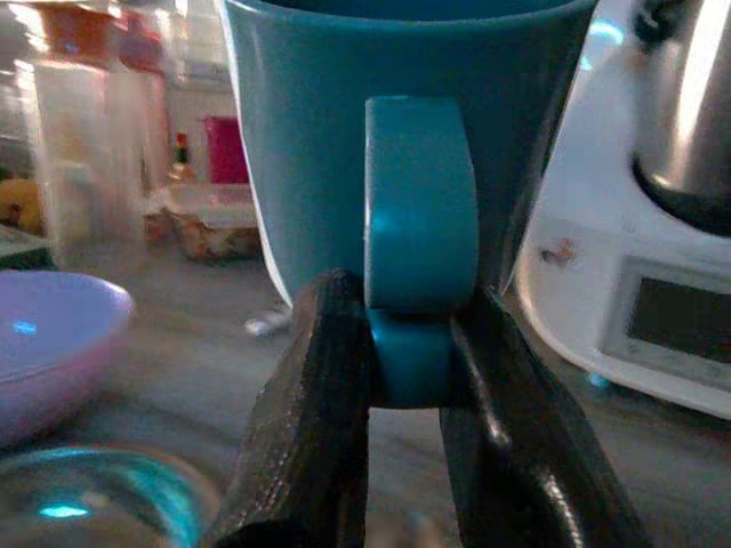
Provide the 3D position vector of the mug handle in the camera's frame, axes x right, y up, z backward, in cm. (0.8, 0.5, -6.5)
